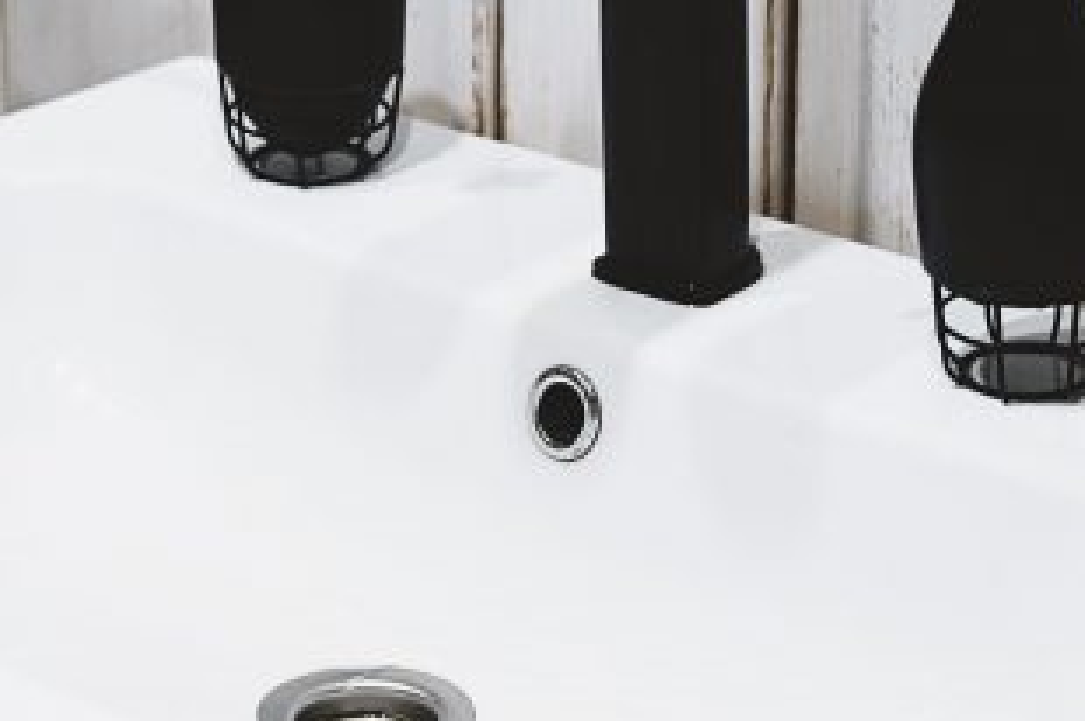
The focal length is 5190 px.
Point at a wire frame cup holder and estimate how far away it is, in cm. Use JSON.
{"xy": [309, 22], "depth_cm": 184.8}
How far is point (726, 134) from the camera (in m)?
1.761
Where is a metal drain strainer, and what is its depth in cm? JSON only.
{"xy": [365, 712], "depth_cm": 169.5}
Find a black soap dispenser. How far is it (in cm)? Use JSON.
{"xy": [1020, 134], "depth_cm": 165.6}
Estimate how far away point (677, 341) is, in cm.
173.1
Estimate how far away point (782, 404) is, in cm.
168.8
